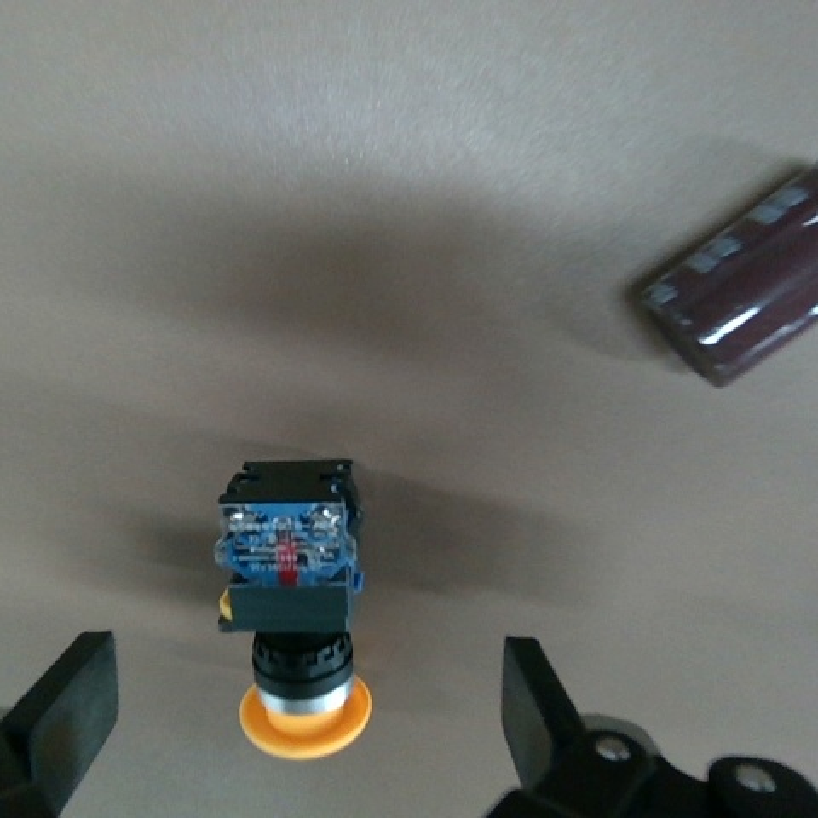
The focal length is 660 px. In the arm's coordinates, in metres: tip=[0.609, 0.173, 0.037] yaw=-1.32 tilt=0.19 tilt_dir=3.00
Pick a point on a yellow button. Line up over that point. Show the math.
Yellow button: pixel (290, 599)
Where the gripper would land: (321, 620)
Gap right in the picture ≈ -0.008 m
Gap up in the picture ≈ 0.006 m
Picture right, in the arm's axes = (cos(yaw), sin(yaw)) = (cos(-1.32), sin(-1.32)) = (0.248, -0.969)
Picture up, in the arm's axes = (-sin(yaw), cos(yaw)) = (0.969, 0.248)
Move = gap right × picture right + gap up × picture up = -0.008 × (0.248, -0.969) + 0.006 × (0.969, 0.248) = (0.004, 0.009) m
New position = tip + move = (0.609, 0.173) + (0.004, 0.009) = (0.613, 0.182) m
Distance to move = √(0.004² + 0.009²) = 0.010 m
Lined up already (within 0.02 m)? 0.010 < 0.02, so yes
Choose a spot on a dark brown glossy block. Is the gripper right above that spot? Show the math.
Dark brown glossy block: pixel (777, 263)
Where the gripper would land: (321, 620)
Gap right in the picture ≈ 0.105 m
Gap up in the picture ≈ 0.094 m
Picture right, in the arm's axes = (cos(yaw), sin(yaw)) = (cos(-1.32), sin(-1.32)) = (0.248, -0.969)
Picture up, in the arm's axes = (-sin(yaw), cos(yaw)) = (0.969, 0.248)
Move = gap right × picture right + gap up × picture up = 0.105 × (0.248, -0.969) + 0.094 × (0.969, 0.248) = (0.117, -0.078) m
New position = tip + move = (0.609, 0.173) + (0.117, -0.078) = (0.726, 0.095) m
Distance to move = √(0.117² + (-0.078)²) = 0.141 m
Lined up (within 0.02 m)? 0.141 ≥ 0.02, so no
